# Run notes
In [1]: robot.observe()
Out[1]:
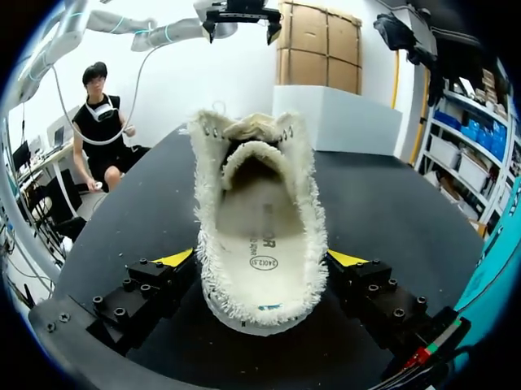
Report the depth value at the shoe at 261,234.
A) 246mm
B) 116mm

B

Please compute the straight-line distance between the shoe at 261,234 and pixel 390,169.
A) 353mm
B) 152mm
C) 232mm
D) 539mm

A

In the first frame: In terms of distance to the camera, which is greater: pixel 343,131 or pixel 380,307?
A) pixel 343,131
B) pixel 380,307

A

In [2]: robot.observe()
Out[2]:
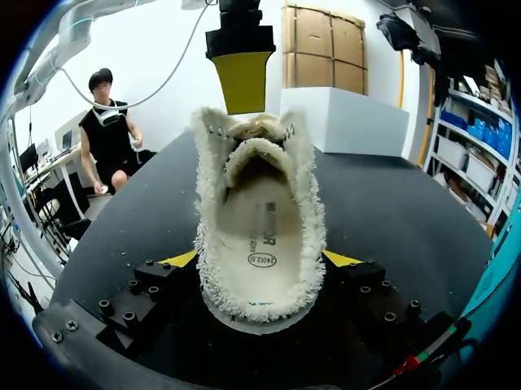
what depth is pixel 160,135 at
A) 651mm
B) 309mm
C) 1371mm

C

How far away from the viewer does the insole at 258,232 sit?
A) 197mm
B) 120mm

B

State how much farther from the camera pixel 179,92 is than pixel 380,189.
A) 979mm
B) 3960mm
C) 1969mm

A

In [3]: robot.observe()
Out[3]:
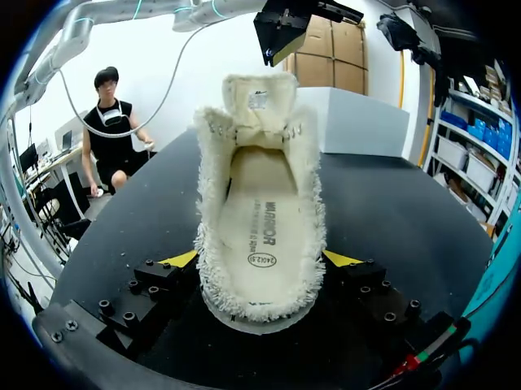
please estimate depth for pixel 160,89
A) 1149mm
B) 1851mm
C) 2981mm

A

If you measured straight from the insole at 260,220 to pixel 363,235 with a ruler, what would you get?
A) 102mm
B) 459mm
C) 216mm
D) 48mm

A

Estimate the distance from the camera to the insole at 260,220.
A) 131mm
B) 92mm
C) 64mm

A

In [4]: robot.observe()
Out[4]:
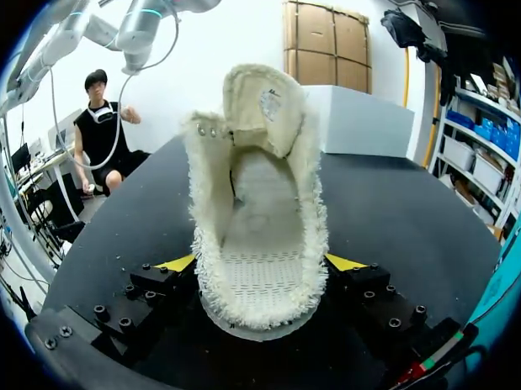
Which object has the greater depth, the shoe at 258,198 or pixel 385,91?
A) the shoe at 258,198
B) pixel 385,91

B

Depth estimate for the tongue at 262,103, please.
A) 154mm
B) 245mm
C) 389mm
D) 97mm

A

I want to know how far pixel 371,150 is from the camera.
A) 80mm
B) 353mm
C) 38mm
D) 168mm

B

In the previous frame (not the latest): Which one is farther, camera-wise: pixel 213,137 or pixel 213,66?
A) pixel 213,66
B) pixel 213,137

A

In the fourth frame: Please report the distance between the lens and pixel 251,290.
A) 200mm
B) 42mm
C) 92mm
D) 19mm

C

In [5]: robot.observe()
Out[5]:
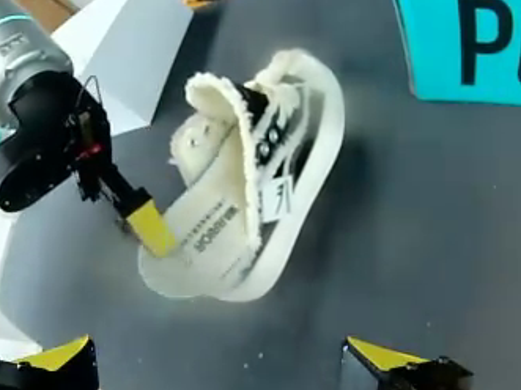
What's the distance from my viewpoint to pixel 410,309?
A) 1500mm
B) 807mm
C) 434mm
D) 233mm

D

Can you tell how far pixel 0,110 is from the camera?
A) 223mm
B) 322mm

A

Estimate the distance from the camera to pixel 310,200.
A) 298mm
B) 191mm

A

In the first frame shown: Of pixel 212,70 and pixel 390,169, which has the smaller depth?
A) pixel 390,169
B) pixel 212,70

A

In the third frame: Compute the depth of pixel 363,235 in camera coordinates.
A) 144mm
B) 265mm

A

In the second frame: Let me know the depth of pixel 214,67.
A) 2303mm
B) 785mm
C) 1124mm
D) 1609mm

C

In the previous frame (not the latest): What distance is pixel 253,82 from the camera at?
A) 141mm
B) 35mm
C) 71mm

A

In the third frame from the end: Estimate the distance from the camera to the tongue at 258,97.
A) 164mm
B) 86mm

A

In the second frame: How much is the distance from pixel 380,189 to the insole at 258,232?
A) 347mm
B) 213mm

B

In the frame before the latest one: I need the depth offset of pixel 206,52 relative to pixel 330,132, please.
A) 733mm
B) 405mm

A

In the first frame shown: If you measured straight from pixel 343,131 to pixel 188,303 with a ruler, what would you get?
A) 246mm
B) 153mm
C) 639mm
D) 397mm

D

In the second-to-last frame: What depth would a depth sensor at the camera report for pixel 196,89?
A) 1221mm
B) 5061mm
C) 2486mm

A

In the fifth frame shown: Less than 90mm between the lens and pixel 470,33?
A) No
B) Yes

A

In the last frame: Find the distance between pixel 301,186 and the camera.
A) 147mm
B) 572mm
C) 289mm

C

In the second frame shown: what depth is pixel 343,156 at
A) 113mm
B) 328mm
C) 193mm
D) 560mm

B

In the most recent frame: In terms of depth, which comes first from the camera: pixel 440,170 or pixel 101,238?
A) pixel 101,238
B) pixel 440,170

B

